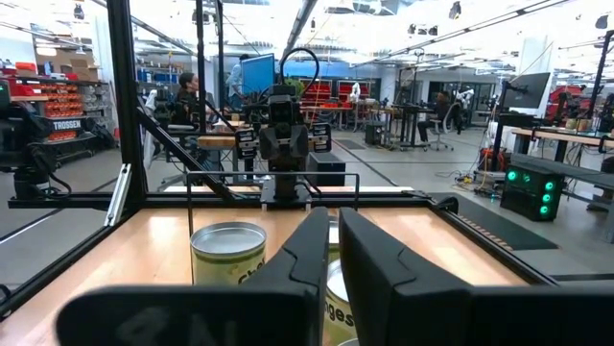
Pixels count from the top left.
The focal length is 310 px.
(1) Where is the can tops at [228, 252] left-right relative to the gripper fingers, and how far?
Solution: left: 8.0 centimeters
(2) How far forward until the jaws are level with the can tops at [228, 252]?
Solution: 14.4 centimeters
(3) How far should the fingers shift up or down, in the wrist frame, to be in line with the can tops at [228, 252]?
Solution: down: 11.1 centimeters
